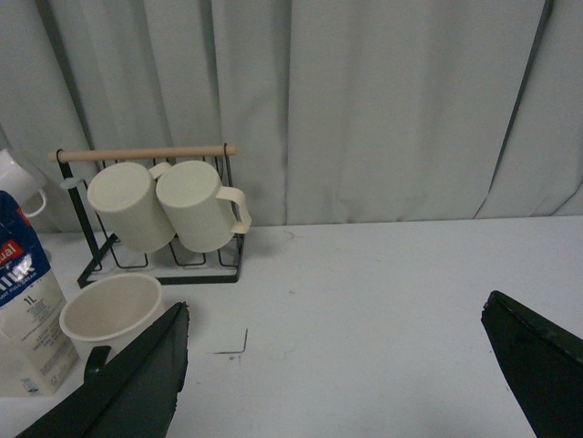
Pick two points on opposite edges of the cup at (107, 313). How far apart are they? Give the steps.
True span ≈ 9.3 cm
Edges: (73, 344), (151, 276)
Apparent span = √((151 − 73)² + (344 − 276)²) = 103 px
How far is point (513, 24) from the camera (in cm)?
43.6
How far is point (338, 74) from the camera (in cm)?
46.2
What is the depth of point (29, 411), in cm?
35.0
